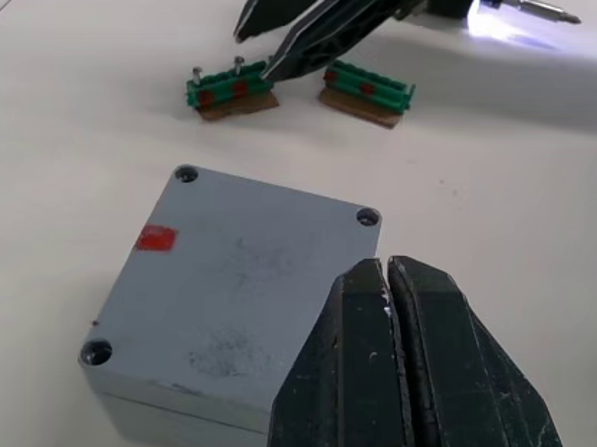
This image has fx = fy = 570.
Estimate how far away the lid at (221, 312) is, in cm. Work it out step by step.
Real size: about 7.7 cm
Opposite edges: (171, 410), (285, 189)
Apparent size = sqrt((285 - 171)^2 + (410 - 189)^2) = 249 px
Distance from the camera = focal length * real size / apparent size = 570 * 7.7 / 249 = 17.6 cm
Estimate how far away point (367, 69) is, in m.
0.33
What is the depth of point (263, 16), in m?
0.29
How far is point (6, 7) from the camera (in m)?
0.33
